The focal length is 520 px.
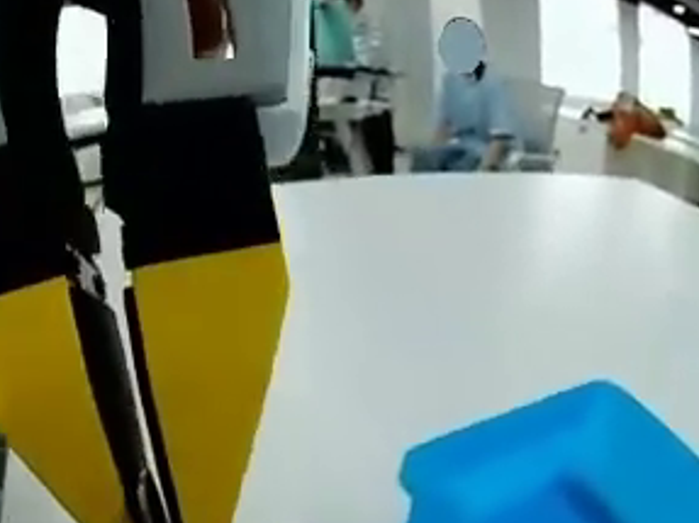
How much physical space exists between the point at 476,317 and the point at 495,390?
91 millimetres

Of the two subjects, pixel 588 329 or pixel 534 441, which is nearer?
pixel 534 441

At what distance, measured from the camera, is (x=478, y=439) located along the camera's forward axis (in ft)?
0.592

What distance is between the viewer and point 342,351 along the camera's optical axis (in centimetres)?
32.5

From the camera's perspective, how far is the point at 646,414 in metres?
0.192

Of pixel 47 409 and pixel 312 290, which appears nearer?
pixel 47 409

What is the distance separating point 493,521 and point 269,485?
4.04 inches

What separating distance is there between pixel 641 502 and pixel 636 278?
361mm

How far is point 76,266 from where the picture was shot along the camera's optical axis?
66 mm

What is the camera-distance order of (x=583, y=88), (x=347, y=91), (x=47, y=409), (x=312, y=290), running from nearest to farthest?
1. (x=47, y=409)
2. (x=312, y=290)
3. (x=347, y=91)
4. (x=583, y=88)

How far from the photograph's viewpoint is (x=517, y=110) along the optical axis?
7.236 ft

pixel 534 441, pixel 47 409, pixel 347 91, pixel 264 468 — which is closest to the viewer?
pixel 47 409

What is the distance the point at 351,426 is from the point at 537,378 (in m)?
0.132

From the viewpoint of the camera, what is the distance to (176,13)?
6.7 cm

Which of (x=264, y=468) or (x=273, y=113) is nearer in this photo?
(x=273, y=113)

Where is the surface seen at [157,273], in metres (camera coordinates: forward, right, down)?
(0.062, -0.024, 0.001)

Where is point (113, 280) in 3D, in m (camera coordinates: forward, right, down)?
(0.421, -0.206, 0.013)

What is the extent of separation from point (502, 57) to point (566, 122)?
941 millimetres

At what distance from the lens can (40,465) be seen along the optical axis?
0.187 ft

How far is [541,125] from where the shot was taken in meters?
2.214

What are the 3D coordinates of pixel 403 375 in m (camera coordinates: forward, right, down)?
(0.303, 0.033, 0.067)

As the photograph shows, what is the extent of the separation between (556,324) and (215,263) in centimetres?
36.5

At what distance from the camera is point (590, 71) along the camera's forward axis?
4795 mm
